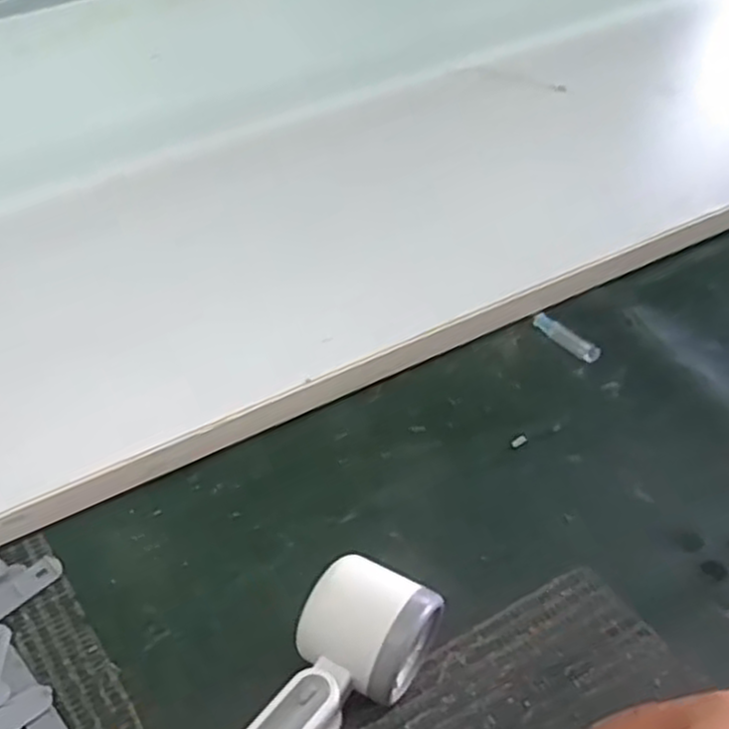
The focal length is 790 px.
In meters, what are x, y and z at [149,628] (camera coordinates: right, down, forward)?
(-0.113, 0.139, 0.392)

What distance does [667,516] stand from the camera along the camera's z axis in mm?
464

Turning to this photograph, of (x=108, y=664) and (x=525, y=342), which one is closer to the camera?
(x=108, y=664)

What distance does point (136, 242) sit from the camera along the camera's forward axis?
766 millimetres

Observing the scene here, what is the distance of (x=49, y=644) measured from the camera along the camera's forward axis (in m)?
0.38

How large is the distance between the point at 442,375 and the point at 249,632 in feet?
0.74

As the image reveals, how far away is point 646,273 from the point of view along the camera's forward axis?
603mm

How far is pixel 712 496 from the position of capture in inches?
18.62

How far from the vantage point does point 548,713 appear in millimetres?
371

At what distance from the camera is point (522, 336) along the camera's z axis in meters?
0.56

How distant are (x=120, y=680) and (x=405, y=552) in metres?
0.17

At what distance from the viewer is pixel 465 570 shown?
16.93 inches

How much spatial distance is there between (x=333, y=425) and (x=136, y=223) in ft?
1.25

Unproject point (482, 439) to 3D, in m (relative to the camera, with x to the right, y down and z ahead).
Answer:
(0.073, 0.050, 0.501)

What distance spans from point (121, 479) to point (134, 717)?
14.4 centimetres

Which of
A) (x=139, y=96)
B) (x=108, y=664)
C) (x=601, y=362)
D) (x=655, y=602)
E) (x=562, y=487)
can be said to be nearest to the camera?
(x=108, y=664)

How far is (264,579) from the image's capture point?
1.355 ft

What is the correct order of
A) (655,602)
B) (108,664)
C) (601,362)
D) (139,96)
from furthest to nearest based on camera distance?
(139,96), (601,362), (655,602), (108,664)

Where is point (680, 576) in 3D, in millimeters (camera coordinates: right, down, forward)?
(174, 119, 437)

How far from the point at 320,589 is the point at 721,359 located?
338 millimetres

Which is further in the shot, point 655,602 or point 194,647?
point 655,602

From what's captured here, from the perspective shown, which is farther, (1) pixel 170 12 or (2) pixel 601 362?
(1) pixel 170 12
